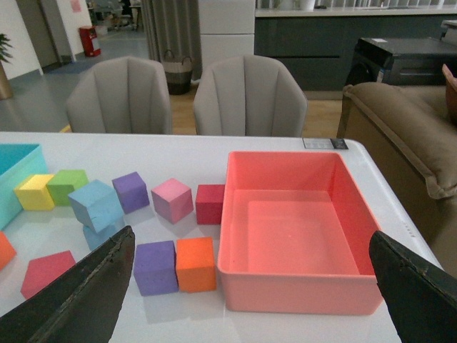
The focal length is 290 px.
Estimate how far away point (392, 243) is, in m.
0.090
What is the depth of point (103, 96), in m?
1.216
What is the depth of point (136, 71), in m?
1.161
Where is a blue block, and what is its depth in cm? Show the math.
Position in the image: (96, 204)
Edges: (76, 217), (116, 194)
Size in pixels = √((116 − 76)² + (217 − 194)²) = 46 px
True size ≈ 8.1 cm
Depth = focal length × true size / size in pixels = 290 × 8.1 / 46 = 51.1 cm
